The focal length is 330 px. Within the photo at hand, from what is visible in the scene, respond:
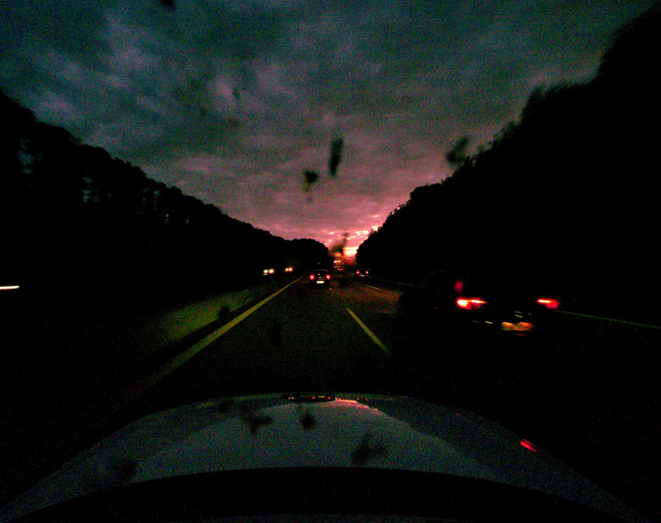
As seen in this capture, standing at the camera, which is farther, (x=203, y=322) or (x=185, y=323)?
(x=203, y=322)

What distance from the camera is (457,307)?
5.61 m

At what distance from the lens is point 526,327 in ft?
14.3

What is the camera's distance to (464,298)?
18.2 ft

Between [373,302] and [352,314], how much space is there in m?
3.93

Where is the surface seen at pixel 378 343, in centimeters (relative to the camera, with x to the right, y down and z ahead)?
(94, 162, 664)

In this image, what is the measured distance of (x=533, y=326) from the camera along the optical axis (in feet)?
14.3

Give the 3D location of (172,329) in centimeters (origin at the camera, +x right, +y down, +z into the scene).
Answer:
(-338, 142, 669)

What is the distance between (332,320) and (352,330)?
1.72 meters

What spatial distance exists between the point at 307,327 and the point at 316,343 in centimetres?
192

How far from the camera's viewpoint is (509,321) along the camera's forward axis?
447 cm

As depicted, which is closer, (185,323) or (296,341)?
(296,341)

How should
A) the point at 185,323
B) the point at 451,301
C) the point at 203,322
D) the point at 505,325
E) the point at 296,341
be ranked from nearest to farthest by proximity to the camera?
the point at 505,325 → the point at 451,301 → the point at 296,341 → the point at 185,323 → the point at 203,322

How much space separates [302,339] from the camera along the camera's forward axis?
6.97 meters

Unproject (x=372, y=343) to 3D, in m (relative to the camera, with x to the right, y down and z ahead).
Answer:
(0.83, 1.63, 6.64)

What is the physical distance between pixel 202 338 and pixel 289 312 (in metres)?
4.58

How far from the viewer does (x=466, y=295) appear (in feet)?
18.4

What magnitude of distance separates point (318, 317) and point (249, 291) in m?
6.86

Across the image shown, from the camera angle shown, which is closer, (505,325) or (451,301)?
(505,325)

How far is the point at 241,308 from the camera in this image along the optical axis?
39.9 feet

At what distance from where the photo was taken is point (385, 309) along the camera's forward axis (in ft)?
40.6

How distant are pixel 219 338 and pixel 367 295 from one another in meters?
12.1

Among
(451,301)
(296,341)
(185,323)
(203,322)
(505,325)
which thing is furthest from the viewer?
(203,322)
